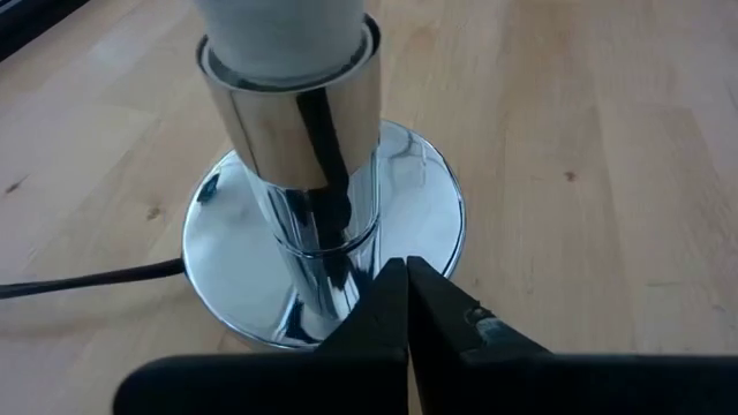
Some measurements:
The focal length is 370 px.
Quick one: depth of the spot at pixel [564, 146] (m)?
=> 0.188 meters.
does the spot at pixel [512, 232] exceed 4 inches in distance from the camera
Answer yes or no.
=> Yes.
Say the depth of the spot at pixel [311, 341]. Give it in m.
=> 0.112 meters.
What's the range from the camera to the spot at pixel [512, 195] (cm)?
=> 17.2 centimeters.
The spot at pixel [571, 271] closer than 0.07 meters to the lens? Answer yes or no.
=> No.
